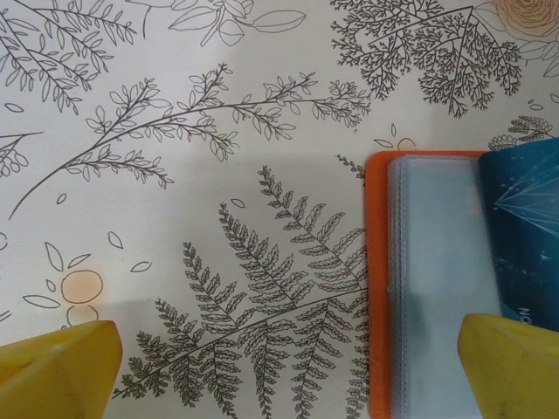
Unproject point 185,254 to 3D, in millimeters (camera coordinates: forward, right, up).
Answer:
(117, -33, -15)

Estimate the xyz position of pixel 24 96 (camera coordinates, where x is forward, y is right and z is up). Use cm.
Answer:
(11.2, -8.6, 3.8)

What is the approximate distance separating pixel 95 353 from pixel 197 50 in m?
0.102

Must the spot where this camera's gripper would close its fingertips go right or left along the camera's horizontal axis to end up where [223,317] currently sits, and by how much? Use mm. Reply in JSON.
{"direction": "left", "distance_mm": 22}

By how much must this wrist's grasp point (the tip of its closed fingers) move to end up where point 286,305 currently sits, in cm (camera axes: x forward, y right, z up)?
(2.7, 0.0, 0.0)

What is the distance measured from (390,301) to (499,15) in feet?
0.418

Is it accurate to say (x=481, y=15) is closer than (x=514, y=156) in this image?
No

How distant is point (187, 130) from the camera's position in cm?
11.9

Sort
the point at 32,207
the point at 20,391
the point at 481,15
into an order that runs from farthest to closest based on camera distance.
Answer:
the point at 481,15 → the point at 32,207 → the point at 20,391

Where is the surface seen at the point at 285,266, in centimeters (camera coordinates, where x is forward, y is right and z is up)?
(12.1, 0.1, -2.0)

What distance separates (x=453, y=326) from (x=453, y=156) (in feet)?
0.200

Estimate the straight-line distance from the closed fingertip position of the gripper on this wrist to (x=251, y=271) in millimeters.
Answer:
32

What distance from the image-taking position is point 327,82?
0.128 m

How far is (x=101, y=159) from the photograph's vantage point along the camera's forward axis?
0.115 m

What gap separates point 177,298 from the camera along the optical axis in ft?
0.378

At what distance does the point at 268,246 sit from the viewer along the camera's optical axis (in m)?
0.121

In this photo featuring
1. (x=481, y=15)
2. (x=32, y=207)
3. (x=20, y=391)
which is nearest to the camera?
(x=20, y=391)

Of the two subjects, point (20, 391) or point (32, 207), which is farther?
point (32, 207)

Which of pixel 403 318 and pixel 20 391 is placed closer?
pixel 20 391

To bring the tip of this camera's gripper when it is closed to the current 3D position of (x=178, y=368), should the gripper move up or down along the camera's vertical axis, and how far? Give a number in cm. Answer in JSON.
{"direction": "down", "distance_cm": 1.9}

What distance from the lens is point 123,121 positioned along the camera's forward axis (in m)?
0.117

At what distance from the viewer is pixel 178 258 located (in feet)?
0.381

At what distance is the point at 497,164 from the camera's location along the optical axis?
0.376 ft

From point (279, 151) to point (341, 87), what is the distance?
0.035 m

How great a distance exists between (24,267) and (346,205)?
0.111m

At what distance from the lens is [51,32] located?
0.378 ft

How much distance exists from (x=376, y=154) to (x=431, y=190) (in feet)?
0.079
